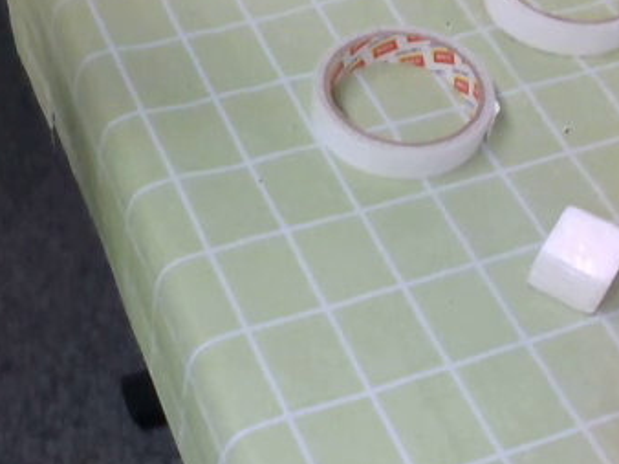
The physical width of the white cube @ (581, 255) comes out to 0.03 meters.
